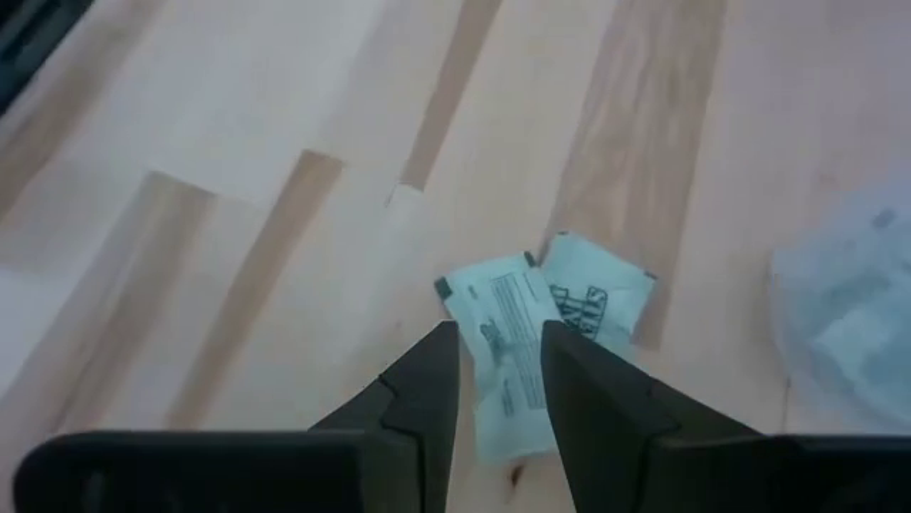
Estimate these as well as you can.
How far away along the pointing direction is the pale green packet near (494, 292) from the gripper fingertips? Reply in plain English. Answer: The approach depth from the fingertips to the pale green packet near (494, 292) is about 4cm.
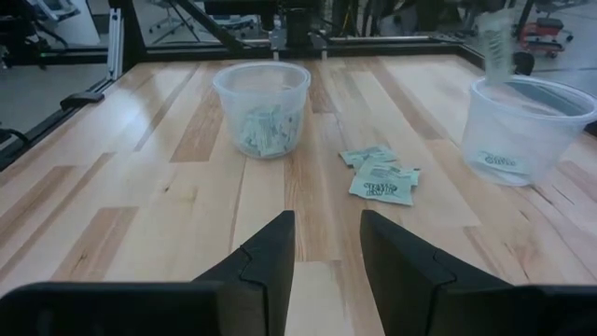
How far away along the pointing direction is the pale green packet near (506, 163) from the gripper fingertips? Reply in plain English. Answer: The approach depth from the fingertips to the pale green packet near (506, 163) is about 19cm.
